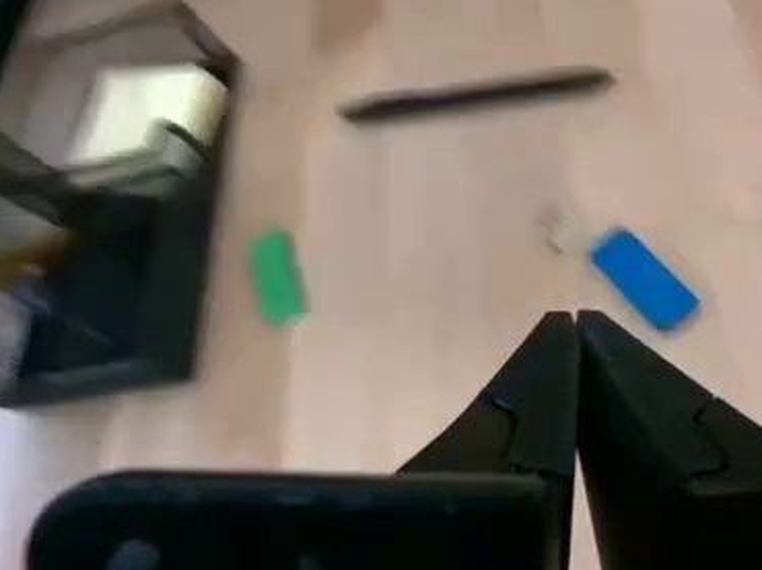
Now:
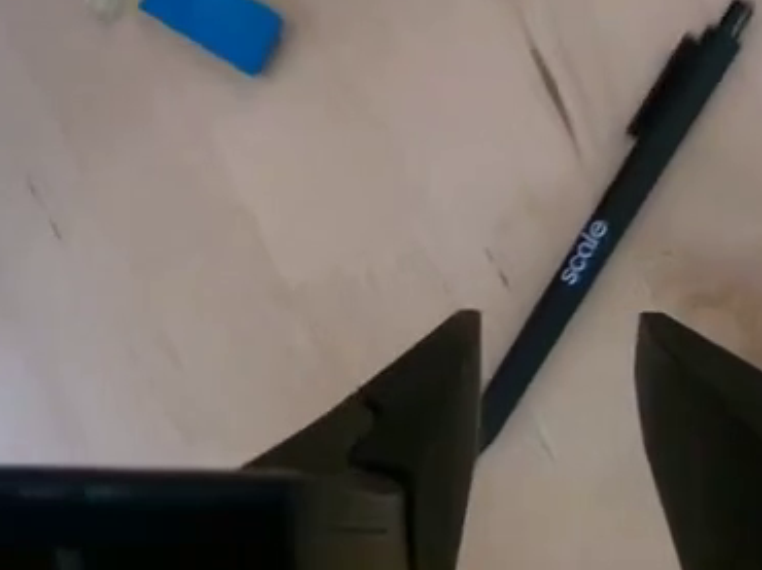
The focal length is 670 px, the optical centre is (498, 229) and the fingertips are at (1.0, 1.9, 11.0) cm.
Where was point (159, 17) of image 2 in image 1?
[603, 269]
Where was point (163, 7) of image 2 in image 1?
[609, 264]
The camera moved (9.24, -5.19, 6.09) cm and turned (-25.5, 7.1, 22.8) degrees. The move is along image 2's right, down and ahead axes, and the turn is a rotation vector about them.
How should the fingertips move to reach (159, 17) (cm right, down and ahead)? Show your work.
Match in image 1: (603, 269)
Lens distortion: small
Corrected for the turn = (603, 269) rotated by (25.5, -7.1, -22.8) degrees = (471, -65)
Shift in x = 471 − 159 = 312 px
Pixels from centre = 471 − 498 = -27 px
Depth = (focal length × move right − pixels from centre × move ahead) ÷ shift = (670 × 9.24 − (-27) × 6.09) ÷ 312 = (6190.8 − (-164.43)) ÷ 312 = 6355.23 ÷ 312 = 20.4 cm
Right of the camera = (x − centre x) × depth ÷ focal length = (159 − 498) × 20.4 ÷ 670 = -10.3 cm
Down from the camera = (y − centre y) × depth ÷ focal length = (17 − 229) × 20.4 ÷ 670 = -6.5 cm
Offset = (right, down, depth) − fingertips = (-10.3, -6.5, 20.4) − (1.0, 1.9, 11.0) = (-11.3, -8.4, 9.4) cm
Between the fingers? no
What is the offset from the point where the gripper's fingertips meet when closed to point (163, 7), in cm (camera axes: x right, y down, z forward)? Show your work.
Match in image 1: (609, 264)
Lens distortion: small
Corrected for the turn = (609, 264) rotated by (25.5, -7.1, -22.8) degrees = (475, -73)
Shift in x = 475 − 163 = 312 px
Pixels from centre = 475 − 498 = -23 px
Depth = (focal length × move right − pixels from centre × move ahead) ÷ shift = (670 × 9.24 − (-23) × 6.09) ÷ 312 = (6190.8 − (-140.07)) ÷ 312 = 6330.87 ÷ 312 = 20.3 cm
Right of the camera ≈ -10.3 cm
Down from the camera ≈ -6.8 cm
Offset = (right, down, depth) − fingertips = (-10.3, -6.8, 20.3) − (1.0, 1.9, 11.0) = (-11.3, -8.7, 9.3) cm
Between the fingers? no
